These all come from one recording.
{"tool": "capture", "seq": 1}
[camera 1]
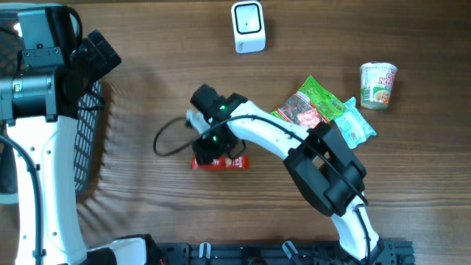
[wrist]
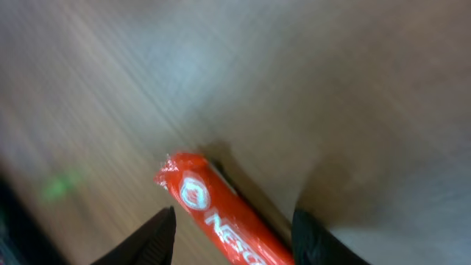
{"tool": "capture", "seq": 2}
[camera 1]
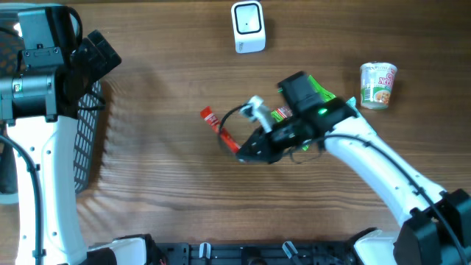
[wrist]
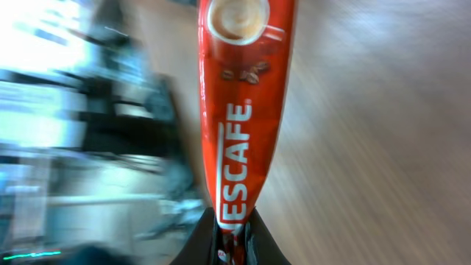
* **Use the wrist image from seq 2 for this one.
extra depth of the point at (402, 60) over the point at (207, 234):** 140 millimeters
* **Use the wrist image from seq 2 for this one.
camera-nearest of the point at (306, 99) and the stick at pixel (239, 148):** the stick at pixel (239, 148)
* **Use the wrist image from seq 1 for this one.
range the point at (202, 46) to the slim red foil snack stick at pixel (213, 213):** 66 millimeters
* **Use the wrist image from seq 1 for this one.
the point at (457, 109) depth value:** 63 millimeters
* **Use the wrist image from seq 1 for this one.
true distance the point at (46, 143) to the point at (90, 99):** 76 millimeters
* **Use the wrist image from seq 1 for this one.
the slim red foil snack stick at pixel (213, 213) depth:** 97 millimeters
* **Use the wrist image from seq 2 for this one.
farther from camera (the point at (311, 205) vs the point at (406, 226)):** the point at (311, 205)
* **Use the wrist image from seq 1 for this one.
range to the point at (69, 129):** 154 millimeters
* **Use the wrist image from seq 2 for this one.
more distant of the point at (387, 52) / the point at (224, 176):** the point at (387, 52)
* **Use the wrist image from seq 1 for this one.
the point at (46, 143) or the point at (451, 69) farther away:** the point at (46, 143)
